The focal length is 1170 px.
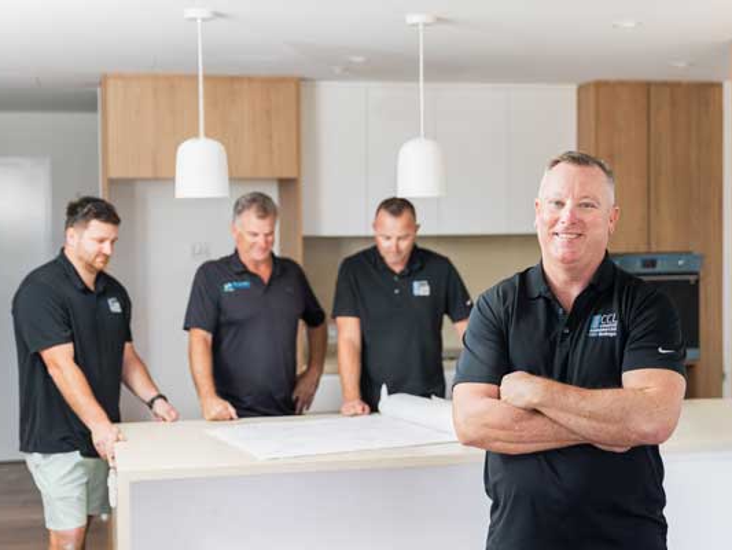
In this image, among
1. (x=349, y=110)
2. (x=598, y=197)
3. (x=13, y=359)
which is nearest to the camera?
(x=598, y=197)

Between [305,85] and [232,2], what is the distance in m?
2.11

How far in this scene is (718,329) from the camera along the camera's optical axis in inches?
267

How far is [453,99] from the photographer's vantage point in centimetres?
643

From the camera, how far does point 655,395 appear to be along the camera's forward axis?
7.72 feet

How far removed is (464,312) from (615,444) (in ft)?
6.87

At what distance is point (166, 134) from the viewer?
6.02 m

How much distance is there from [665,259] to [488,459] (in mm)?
4345

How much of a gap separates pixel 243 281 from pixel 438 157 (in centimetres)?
85

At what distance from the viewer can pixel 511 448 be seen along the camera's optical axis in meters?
2.41

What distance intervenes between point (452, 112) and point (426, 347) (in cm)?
233

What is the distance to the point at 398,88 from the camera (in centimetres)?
633

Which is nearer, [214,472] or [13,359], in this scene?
[214,472]

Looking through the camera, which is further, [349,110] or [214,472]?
[349,110]

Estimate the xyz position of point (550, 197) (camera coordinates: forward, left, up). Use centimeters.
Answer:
(238, -37, 16)

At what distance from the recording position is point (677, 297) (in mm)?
6631

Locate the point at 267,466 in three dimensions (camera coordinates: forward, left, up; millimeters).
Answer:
(3043, 257, -499)

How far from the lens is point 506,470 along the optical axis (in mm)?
2431

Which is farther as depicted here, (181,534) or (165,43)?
(165,43)

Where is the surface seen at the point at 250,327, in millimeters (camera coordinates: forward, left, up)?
(4289, 423, -194)

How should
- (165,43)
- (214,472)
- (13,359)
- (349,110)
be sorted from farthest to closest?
(13,359), (349,110), (165,43), (214,472)

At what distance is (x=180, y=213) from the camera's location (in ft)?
21.7

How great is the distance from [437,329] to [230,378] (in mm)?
811
